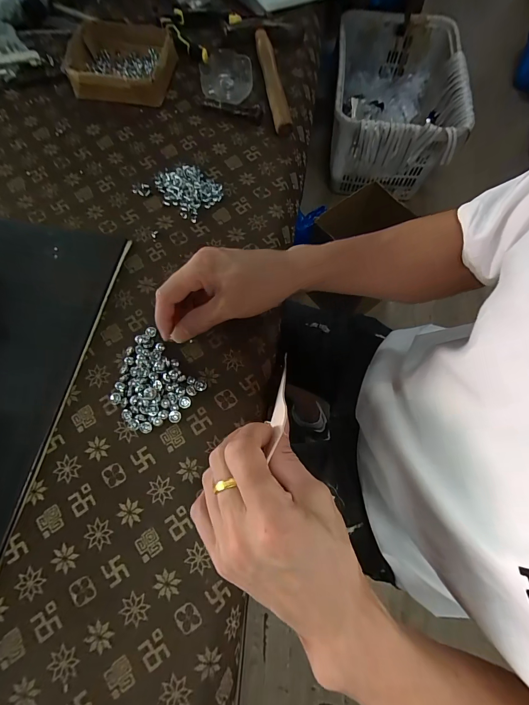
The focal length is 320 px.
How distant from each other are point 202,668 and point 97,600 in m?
0.104

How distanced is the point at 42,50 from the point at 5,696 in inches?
31.41

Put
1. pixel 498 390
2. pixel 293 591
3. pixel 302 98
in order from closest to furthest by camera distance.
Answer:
pixel 293 591 < pixel 498 390 < pixel 302 98

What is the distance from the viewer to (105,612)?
0.275 metres

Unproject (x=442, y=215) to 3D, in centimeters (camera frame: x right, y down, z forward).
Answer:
(18.4, -14.1, 33.5)

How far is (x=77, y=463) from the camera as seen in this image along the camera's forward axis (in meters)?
0.314

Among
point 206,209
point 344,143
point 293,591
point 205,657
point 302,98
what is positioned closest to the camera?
point 293,591

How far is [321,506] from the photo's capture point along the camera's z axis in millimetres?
206

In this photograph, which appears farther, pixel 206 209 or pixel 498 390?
pixel 206 209

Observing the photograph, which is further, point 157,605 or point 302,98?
point 302,98

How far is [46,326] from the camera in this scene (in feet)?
1.160

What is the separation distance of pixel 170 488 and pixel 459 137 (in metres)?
1.315

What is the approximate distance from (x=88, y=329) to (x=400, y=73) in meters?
1.733

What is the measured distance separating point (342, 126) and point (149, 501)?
1.242 meters

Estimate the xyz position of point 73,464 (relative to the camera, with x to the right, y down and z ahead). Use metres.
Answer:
(-0.185, 0.109, 0.314)

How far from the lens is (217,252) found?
0.285m

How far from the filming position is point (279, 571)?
175 millimetres

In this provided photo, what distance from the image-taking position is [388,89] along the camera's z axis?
1402 mm

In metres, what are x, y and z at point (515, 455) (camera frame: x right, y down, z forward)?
(0.146, 0.060, 0.189)

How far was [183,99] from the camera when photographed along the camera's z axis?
0.482 meters

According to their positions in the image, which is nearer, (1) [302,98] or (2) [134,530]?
(2) [134,530]

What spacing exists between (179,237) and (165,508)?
1.006 feet

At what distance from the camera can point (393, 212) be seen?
946mm
